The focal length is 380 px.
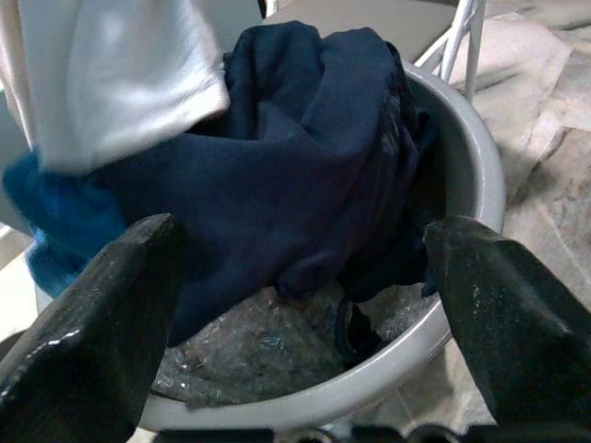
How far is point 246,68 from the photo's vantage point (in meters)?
0.195

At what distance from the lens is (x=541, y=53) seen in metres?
1.055

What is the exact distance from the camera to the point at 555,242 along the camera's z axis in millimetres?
767

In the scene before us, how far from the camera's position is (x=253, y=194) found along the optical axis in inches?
6.42

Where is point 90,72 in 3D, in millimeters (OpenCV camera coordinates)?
(-83, -58, 148)

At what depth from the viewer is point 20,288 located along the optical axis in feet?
3.306

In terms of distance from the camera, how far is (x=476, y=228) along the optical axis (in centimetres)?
8.6

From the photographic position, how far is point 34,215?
15.0 centimetres

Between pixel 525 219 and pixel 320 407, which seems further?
pixel 525 219

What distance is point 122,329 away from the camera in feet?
0.210

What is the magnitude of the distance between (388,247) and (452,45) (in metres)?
0.532

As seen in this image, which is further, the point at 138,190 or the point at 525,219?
the point at 525,219

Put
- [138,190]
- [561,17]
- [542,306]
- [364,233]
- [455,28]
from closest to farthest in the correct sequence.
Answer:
[542,306], [138,190], [364,233], [455,28], [561,17]

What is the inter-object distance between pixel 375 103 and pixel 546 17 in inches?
51.69

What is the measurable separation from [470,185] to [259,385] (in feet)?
0.560

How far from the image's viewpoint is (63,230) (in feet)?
0.506

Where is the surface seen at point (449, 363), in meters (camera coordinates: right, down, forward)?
(0.282, 0.271, 0.686)

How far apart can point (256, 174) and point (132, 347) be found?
0.102 m

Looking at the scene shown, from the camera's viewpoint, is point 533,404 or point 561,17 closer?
point 533,404

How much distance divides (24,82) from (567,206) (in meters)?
0.958

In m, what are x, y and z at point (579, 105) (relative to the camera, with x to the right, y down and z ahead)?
(0.711, -0.282, 0.933)

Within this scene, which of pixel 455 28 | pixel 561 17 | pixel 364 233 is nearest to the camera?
pixel 364 233

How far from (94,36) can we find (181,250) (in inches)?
4.24
